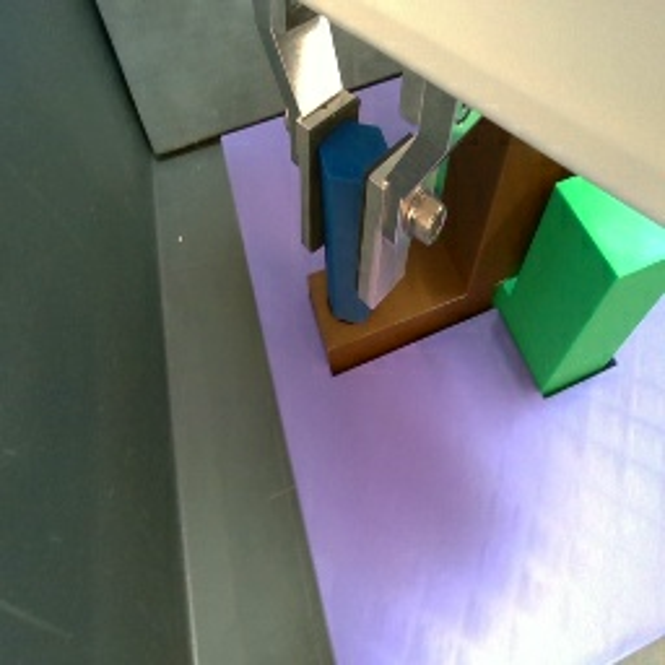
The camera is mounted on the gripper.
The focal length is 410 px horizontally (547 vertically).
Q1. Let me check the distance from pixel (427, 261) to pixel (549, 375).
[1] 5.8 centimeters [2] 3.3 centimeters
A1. [1] 5.8 centimeters

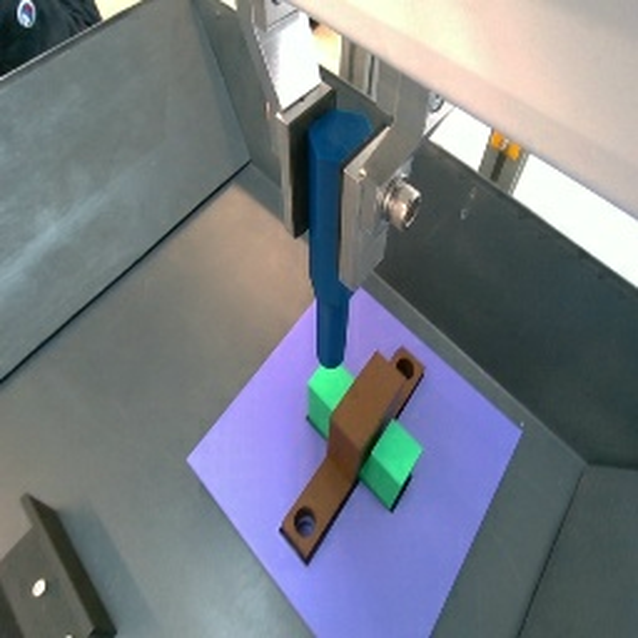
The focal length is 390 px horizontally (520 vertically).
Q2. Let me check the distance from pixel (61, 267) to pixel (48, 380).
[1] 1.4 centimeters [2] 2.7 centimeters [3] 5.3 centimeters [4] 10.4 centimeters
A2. [4] 10.4 centimeters

